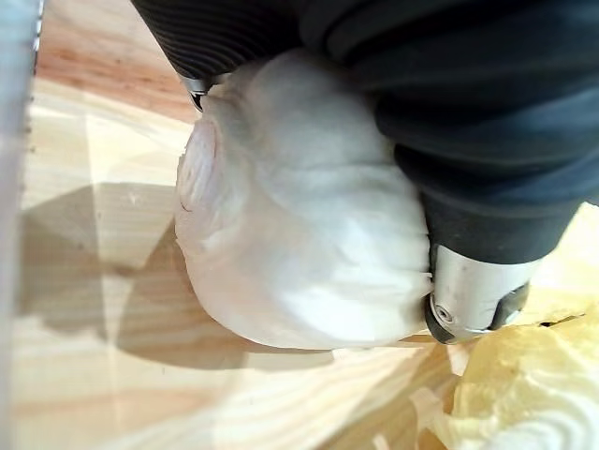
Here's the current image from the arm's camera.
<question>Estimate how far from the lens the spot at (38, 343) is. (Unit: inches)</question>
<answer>4.6in.</answer>
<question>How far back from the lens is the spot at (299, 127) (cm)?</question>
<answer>7.3cm.</answer>
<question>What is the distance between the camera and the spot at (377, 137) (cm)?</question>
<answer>7.2cm.</answer>
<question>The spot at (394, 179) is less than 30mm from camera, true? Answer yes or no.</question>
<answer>No.</answer>
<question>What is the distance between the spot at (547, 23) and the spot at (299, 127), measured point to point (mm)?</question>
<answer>49mm.</answer>
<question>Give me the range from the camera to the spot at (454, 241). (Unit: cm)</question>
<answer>7.7cm.</answer>
